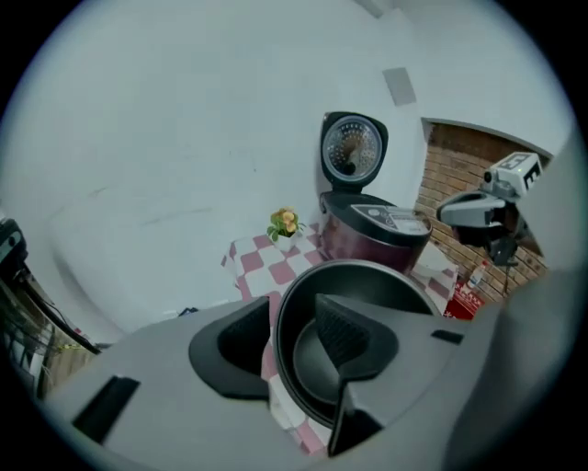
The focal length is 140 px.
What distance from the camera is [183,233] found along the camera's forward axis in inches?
16.05

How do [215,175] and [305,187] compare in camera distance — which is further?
[305,187]

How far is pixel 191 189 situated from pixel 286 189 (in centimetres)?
33.0

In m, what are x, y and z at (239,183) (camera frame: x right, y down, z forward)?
(-0.179, -0.164, 0.432)

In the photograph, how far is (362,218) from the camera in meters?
0.244

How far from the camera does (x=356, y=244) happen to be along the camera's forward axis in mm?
269

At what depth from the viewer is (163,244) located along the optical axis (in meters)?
0.385

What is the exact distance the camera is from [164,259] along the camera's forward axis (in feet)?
1.330

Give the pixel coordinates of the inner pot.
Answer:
(386,281)

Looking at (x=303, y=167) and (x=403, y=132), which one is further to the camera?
(x=403, y=132)

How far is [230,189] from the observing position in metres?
0.427

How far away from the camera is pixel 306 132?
445mm

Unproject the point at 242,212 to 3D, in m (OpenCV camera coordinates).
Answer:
(-0.183, -0.074, 0.479)

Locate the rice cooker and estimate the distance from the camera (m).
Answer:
(367,235), 0.241 m

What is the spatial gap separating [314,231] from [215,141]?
497 millimetres

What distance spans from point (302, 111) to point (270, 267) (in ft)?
1.795

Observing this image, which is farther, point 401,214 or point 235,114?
point 235,114

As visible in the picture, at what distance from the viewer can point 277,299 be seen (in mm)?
314

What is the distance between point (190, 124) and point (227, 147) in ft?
0.434
